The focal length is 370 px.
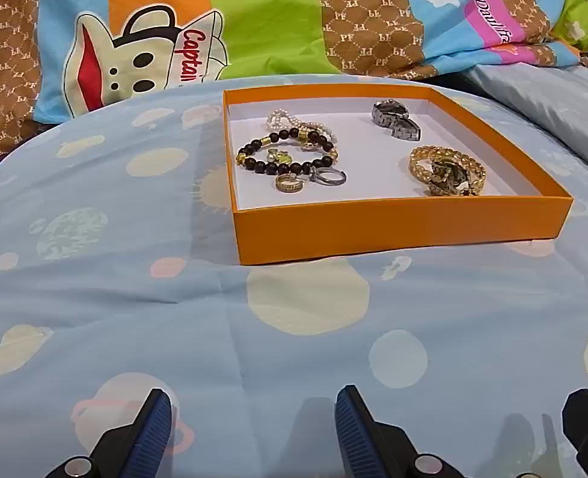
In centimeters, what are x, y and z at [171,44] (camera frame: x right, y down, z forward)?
(-14.6, -25.7, 41.3)

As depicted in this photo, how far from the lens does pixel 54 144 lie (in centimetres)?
33.0

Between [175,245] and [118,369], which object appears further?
[175,245]

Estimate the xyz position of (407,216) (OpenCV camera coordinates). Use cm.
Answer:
(5.5, -1.2, 17.3)

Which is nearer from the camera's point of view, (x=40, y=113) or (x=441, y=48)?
(x=40, y=113)

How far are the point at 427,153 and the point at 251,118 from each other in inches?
6.27

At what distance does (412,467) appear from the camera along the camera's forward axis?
6.8cm

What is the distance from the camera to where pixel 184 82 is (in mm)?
423

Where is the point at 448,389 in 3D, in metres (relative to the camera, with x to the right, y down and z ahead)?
(0.062, 0.055, 0.126)

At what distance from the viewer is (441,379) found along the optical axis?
129mm

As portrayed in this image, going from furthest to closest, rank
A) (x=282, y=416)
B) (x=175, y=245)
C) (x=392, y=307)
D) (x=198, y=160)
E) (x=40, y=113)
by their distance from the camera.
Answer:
1. (x=40, y=113)
2. (x=198, y=160)
3. (x=175, y=245)
4. (x=392, y=307)
5. (x=282, y=416)

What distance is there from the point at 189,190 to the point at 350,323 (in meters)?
0.142

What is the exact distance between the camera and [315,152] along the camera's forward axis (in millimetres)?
275

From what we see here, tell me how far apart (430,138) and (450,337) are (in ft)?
0.695

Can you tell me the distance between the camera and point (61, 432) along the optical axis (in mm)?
108

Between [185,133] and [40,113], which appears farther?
[40,113]

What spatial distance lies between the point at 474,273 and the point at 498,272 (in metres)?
0.016

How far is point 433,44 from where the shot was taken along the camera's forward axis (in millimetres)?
458

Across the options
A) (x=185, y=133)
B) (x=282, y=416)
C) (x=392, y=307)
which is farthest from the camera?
(x=185, y=133)

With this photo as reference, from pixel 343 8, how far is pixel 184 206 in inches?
16.53

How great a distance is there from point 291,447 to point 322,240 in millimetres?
95

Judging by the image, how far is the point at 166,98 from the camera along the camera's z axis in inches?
15.25

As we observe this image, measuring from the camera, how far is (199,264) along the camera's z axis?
0.180 metres
